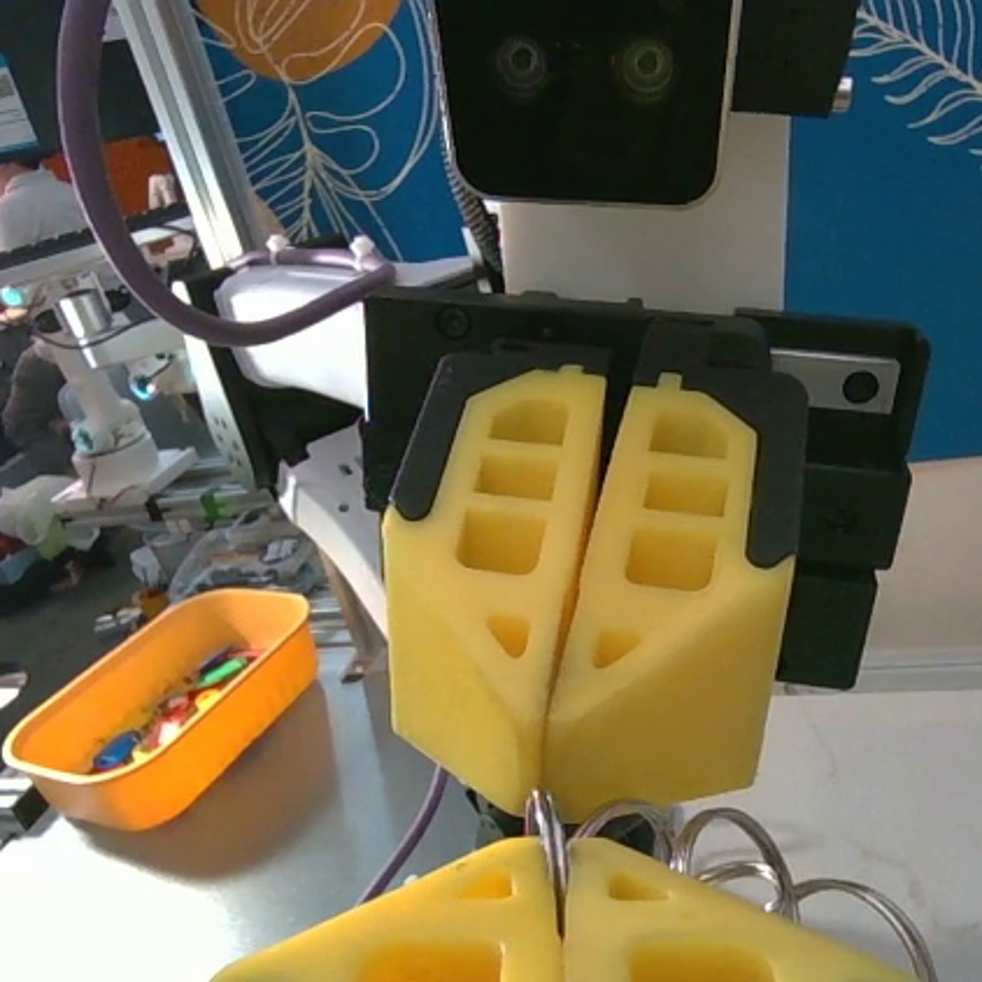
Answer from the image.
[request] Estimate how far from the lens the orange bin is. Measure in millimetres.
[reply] Seen from the camera, the orange bin lies at a depth of 726 millimetres.
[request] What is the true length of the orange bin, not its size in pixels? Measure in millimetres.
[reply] The estimated length of the orange bin is 243 millimetres.
